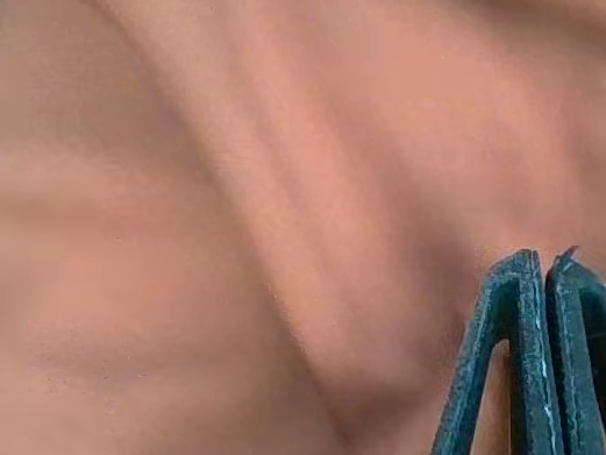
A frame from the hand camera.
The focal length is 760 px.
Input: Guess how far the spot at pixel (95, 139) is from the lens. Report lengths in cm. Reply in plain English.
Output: The camera sees the spot at pixel (95, 139) at a depth of 17.5 centimetres.
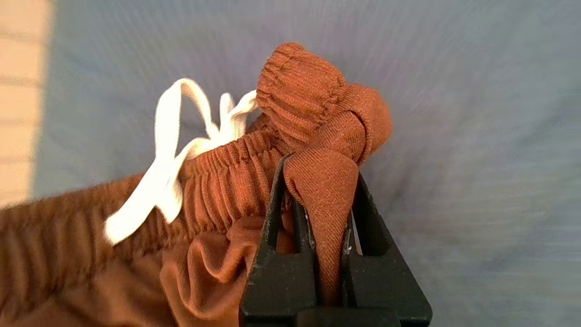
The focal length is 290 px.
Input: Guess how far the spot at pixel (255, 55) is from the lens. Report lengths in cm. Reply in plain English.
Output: The camera sees the spot at pixel (255, 55) at a depth of 17.0 centimetres.
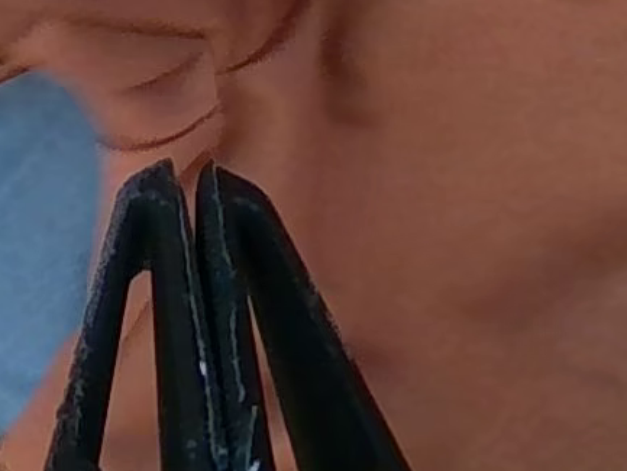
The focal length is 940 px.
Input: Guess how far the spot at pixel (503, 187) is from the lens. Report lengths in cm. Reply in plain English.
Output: The camera sees the spot at pixel (503, 187) at a depth of 19.7 centimetres.
